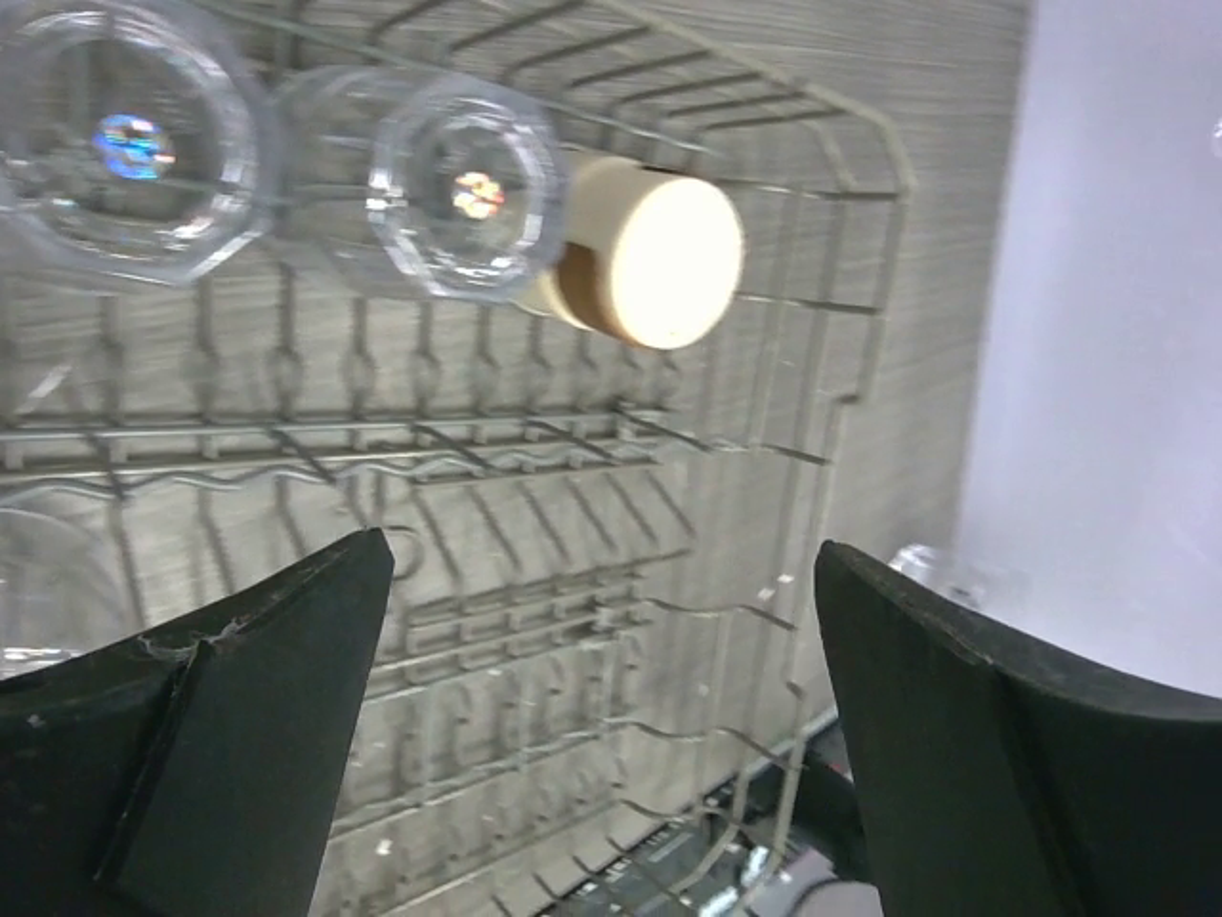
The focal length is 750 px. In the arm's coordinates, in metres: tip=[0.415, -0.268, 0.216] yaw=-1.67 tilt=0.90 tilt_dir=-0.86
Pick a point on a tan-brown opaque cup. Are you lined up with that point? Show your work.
Tan-brown opaque cup: at (646, 272)
Spot straight below the gripper: (275, 398)
Offset right in the picture ≈ 0.103 m
Offset up in the picture ≈ 0.049 m
Picture right, in the arm's axes = (cos(yaw), sin(yaw)) = (cos(-1.67), sin(-1.67)) = (-0.099, -0.995)
Picture up, in the arm's axes = (-sin(yaw), cos(yaw)) = (0.995, -0.099)
Move = offset right · picture right + offset up · picture up = 0.103 · (-0.099, -0.995) + 0.049 · (0.995, -0.099) = (0.039, -0.107) m
New position = tip + move = (0.415, -0.268) + (0.039, -0.107) = (0.454, -0.375) m
Distance to move = √(0.039² + (-0.107)²) = 0.114 m
Lined up (within 0.02 m)? 0.114 ≥ 0.02, so no
